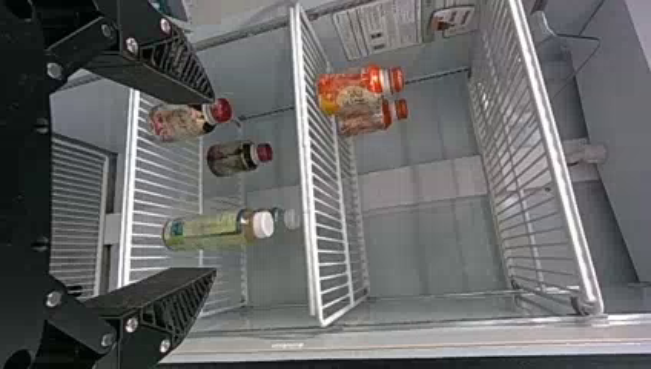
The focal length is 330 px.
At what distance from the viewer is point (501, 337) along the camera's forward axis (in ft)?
1.066

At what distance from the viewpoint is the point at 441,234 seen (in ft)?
2.298

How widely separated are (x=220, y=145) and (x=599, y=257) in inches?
30.00

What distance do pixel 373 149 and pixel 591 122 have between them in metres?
0.424

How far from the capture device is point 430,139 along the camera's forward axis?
740mm

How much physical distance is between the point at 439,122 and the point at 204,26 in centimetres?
50.4

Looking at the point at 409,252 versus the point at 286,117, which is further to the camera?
the point at 286,117

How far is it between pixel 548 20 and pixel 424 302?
0.557m

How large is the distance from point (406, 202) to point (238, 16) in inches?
18.83

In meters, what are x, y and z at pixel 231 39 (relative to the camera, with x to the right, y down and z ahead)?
(-0.170, -0.246, 0.567)

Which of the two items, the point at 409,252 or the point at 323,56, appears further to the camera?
the point at 409,252

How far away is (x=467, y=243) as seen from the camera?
68.5 cm

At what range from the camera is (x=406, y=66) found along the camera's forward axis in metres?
0.692

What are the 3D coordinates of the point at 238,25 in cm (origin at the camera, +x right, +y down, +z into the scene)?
(-14.9, -25.5, 53.6)

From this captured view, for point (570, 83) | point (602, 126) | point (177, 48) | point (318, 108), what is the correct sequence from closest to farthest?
point (177, 48)
point (318, 108)
point (602, 126)
point (570, 83)

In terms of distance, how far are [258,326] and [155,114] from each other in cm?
37.2

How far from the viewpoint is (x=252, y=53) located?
606mm

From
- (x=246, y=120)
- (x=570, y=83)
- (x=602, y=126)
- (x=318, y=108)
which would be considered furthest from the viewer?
(x=246, y=120)

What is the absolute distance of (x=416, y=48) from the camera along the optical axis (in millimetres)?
638

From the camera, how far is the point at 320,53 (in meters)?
0.596

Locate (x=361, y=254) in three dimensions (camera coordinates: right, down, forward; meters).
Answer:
(0.065, 0.152, 0.708)

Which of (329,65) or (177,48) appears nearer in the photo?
(177,48)

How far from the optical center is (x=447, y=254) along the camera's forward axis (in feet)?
2.267
